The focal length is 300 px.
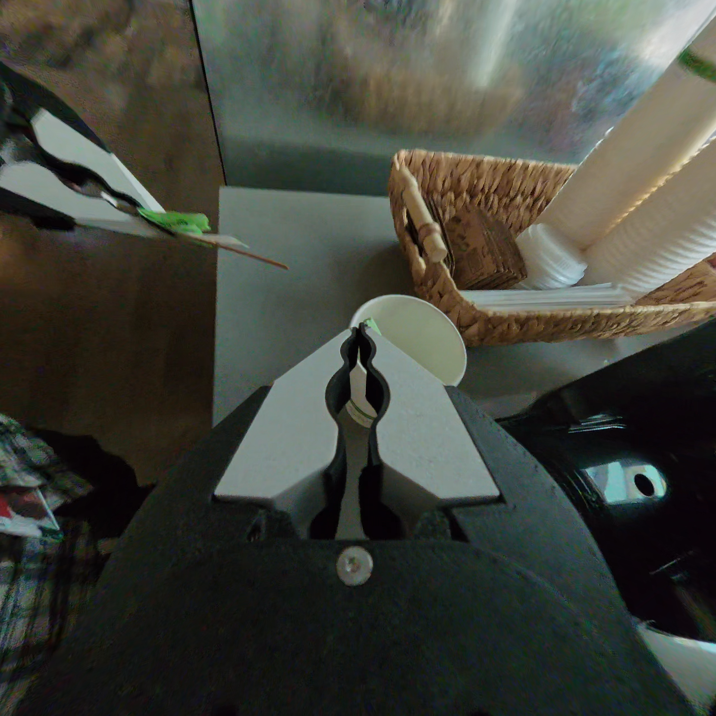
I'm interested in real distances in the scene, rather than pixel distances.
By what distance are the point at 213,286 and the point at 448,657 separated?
1.85 metres

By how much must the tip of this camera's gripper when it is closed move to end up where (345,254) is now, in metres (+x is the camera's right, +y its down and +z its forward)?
(-0.018, -0.127, 0.258)

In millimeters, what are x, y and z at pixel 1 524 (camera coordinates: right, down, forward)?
(-221, 103, 186)

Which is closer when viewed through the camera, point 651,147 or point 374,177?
point 651,147

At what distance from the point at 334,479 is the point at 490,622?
0.04 meters

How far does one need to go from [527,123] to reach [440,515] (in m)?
0.69

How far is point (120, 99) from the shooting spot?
240.2 cm

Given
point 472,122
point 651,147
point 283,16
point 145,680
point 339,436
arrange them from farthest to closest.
point 472,122 → point 283,16 → point 651,147 → point 339,436 → point 145,680

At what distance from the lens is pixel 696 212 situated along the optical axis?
11.64 inches

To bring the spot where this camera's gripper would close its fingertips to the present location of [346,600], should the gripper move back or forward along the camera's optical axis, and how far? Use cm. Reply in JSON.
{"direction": "back", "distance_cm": 10.7}

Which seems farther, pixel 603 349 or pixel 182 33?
pixel 182 33

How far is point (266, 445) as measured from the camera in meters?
0.07

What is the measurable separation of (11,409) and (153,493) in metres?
1.72

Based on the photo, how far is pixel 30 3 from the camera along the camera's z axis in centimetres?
295.1

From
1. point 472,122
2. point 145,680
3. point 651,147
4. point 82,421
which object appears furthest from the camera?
point 82,421

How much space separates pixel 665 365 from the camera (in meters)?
0.24

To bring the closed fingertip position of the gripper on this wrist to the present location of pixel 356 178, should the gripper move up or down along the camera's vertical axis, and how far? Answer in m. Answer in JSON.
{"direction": "up", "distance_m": 0.312}

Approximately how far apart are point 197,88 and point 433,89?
11.292 feet

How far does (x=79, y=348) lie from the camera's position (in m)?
1.34

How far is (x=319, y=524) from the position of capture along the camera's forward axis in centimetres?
24.3

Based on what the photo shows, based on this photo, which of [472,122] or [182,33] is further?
[182,33]

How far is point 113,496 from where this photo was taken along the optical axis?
1.481 feet

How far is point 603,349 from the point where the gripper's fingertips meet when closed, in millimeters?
425

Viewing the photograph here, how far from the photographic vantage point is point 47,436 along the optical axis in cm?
40.3

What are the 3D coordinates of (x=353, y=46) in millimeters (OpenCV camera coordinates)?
(-6, -405, 390)

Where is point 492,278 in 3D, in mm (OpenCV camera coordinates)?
(161, -94, 358)
